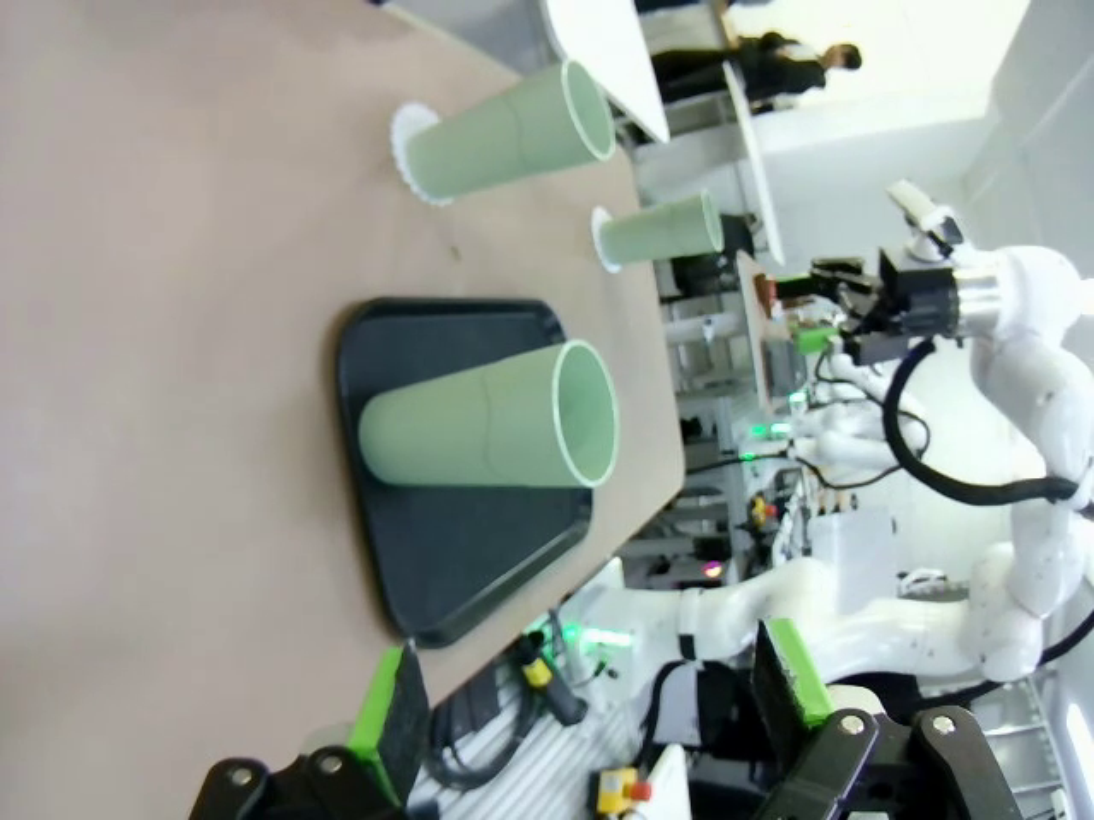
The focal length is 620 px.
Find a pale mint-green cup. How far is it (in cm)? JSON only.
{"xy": [674, 229], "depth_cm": 77.4}
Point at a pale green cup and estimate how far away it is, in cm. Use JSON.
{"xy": [530, 419], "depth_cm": 33.2}
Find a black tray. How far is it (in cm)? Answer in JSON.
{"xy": [453, 550], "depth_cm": 49.0}
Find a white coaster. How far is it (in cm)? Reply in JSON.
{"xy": [412, 118], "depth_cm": 50.0}
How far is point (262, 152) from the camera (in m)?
0.353
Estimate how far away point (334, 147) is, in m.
0.413
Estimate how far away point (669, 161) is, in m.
3.580
